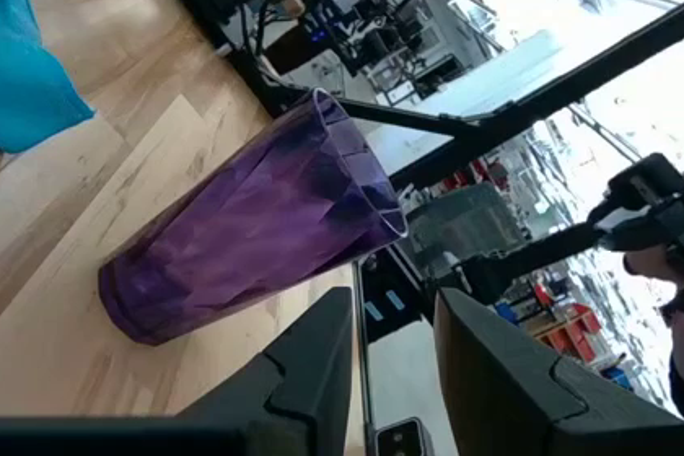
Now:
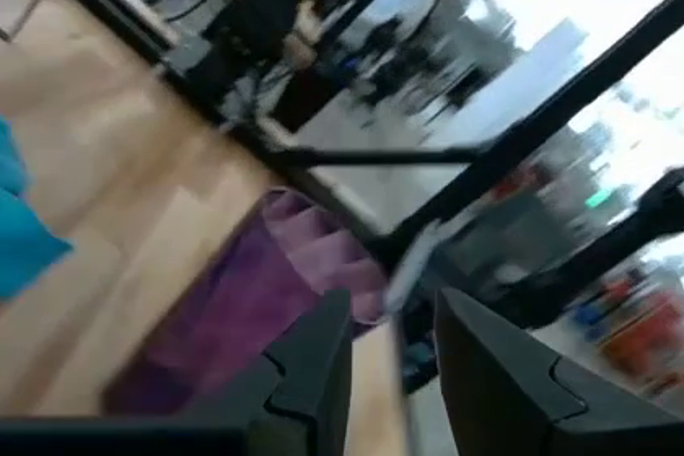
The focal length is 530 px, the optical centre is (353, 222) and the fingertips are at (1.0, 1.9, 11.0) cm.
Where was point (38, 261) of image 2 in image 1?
[58, 121]
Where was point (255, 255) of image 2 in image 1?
[282, 159]
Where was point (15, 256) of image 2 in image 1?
[36, 111]
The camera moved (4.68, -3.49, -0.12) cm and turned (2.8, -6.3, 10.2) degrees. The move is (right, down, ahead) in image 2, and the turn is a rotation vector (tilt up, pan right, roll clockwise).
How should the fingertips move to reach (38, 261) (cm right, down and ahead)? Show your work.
Match in image 1: (58, 121)
Lens distortion: small
Without the rotation = (58, 121) rotated by (-2.8, 6.3, -10.2) degrees = (121, 198)
Disparity in x = 121 − 38 = 83 px
Pixels from centre = 121 − 353 = -232 px
Depth = (focal length × move right − pixels from centre × move ahead) ÷ disparity = (530 × 4.68 − (-232) × (-0.12)) ÷ 83 = (2480.4 − 27.84) ÷ 83 = 2452.56 ÷ 83 = 29.5 cm
Right of the camera ≈ -17.8 cm
Down from the camera ≈ 2.2 cm
From the fingertips = (right, down, depth) − fingertips = (-17.8, 2.2, 29.5) − (1.0, 1.9, 11.0) = (-18.8, 0.3, 18.5) cm
Between the fingers? no
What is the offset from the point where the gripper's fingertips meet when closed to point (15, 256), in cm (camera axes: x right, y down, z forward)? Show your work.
Match in image 1: (36, 111)
Lens distortion: small
Without the rotation = (36, 111) rotated by (-2.8, 6.3, -10.2) degrees = (101, 192)
Disparity in x = 101 − 15 = 86 px
Pixels from centre = 101 − 353 = -252 px
Depth = (focal length × move right − pixels from centre × move ahead) ÷ disparity = (530 × 4.68 − (-252) × (-0.12)) ÷ 86 = (2480.4 − 30.24) ÷ 86 = 2450.16 ÷ 86 = 28.5 cm
Right of the camera ≈ -18.4 cm
Down from the camera ≈ 1.8 cm
From the fingertips = (right, down, depth) − fingertips = (-18.4, 1.8, 28.5) − (1.0, 1.9, 11.0) = (-19.4, -0.1, 17.5) cm
Between the fingers? no
